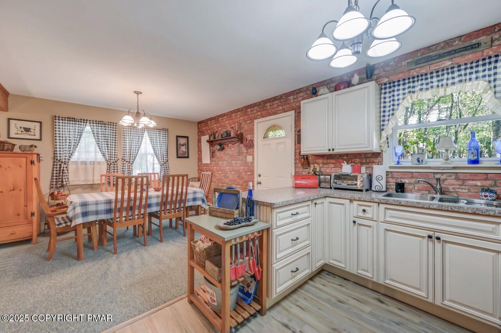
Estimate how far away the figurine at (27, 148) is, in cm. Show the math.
Edge pixels: (18, 147), (36, 147)
Actual size ~ 29.4 cm
Size in pixels = 36 - 18 = 18 px
Focal length ~ 190 px
Distance = focal length * actual size / size in pixels = 190 * 29.4 / 18 = 310.3 cm
